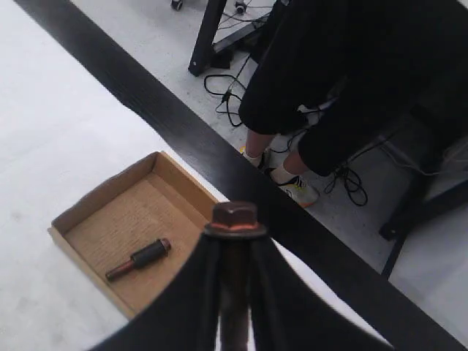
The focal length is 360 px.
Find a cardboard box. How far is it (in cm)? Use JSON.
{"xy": [153, 201], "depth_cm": 44.5}
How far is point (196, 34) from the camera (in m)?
1.75
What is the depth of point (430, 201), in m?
1.30
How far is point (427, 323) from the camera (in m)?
0.48
